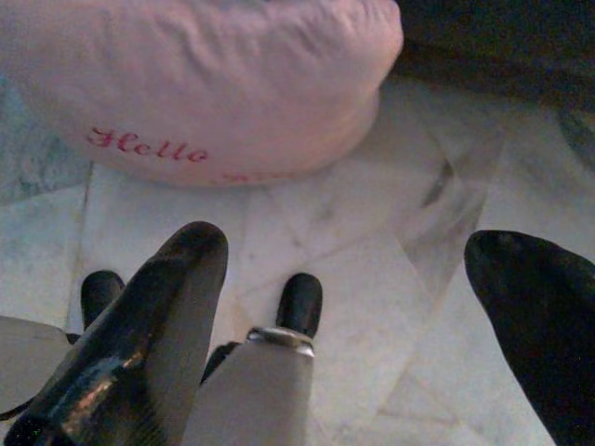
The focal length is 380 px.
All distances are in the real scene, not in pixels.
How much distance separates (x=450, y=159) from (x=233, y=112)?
458 mm

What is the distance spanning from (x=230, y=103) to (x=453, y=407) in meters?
0.608

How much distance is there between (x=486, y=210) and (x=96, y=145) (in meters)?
0.633

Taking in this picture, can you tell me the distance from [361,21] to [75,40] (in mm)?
245

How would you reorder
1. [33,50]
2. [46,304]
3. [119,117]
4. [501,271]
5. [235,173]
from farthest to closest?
[46,304] → [235,173] → [119,117] → [33,50] → [501,271]

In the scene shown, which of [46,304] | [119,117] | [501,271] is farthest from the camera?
[46,304]

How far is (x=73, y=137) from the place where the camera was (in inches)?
17.34

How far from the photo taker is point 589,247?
69.1cm

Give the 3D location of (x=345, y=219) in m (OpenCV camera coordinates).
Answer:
(0.082, -0.002, 0.651)

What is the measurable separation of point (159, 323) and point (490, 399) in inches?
29.06

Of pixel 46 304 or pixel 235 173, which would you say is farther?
pixel 46 304

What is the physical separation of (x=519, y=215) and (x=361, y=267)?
0.313 m

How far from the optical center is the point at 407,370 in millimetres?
635

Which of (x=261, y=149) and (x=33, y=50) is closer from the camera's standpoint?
(x=33, y=50)

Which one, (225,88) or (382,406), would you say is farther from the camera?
(382,406)

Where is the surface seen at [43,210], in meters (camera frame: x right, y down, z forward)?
(-0.414, -0.017, 0.602)

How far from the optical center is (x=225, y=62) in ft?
1.107

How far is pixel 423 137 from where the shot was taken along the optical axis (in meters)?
0.676

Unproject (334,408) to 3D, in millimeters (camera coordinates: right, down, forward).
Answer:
(60, 312, 619)

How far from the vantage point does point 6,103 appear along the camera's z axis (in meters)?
0.607

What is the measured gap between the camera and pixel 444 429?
0.630 m

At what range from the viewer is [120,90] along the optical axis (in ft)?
1.165

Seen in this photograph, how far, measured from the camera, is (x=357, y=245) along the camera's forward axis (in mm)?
650
